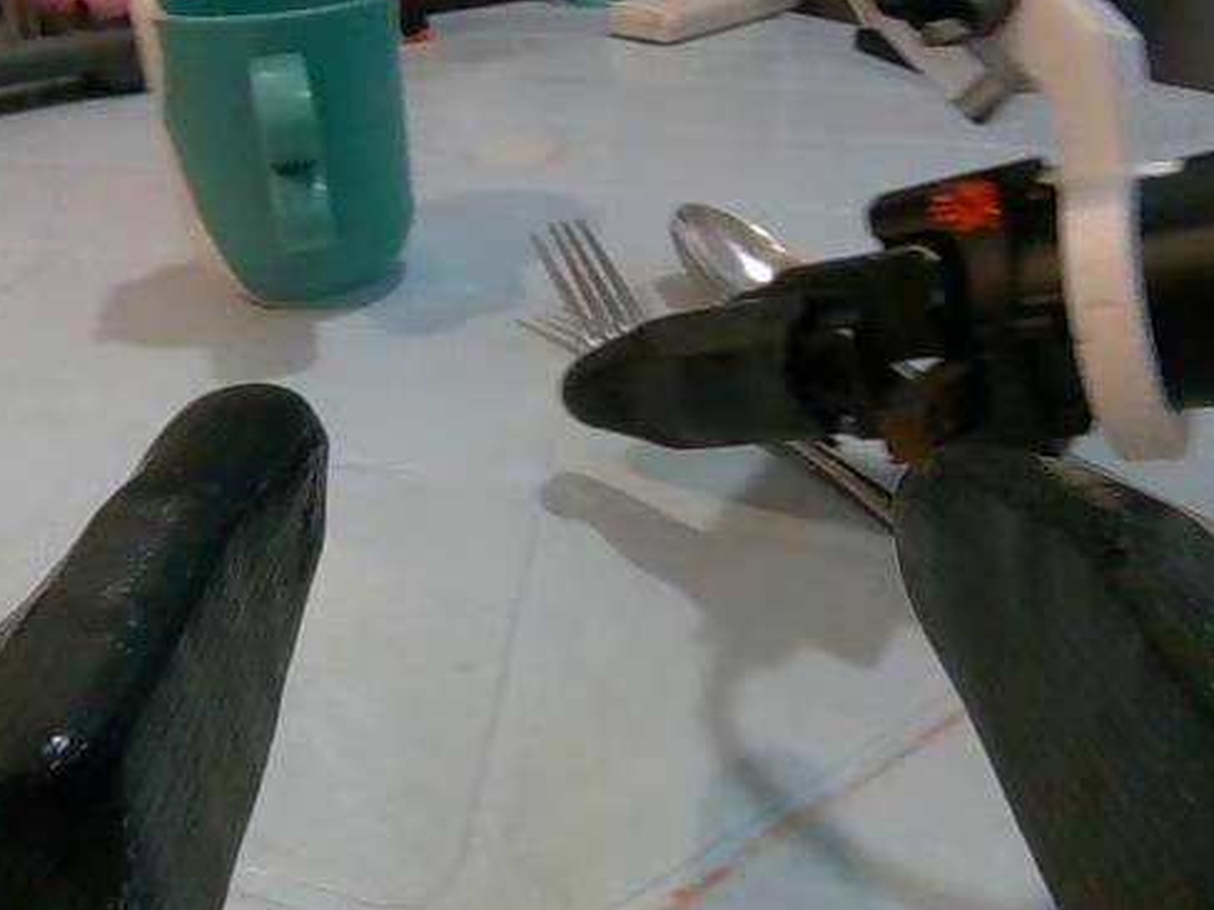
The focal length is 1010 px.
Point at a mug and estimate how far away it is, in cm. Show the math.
Position in the image: (277, 76)
Edges: (173, 144), (404, 124)
Apparent size = √((404 − 173)² + (144 − 124)²) = 232 px
Physical size ≈ 7.1 cm
Depth = focal length × physical size ÷ apparent size = 1010 × 7.1 ÷ 232 = 30.9 cm
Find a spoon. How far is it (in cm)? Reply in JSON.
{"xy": [731, 255], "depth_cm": 32.5}
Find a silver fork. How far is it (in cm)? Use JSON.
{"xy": [604, 305], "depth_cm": 33.0}
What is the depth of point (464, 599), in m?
0.22
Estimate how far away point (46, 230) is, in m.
0.42
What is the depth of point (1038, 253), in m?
0.19
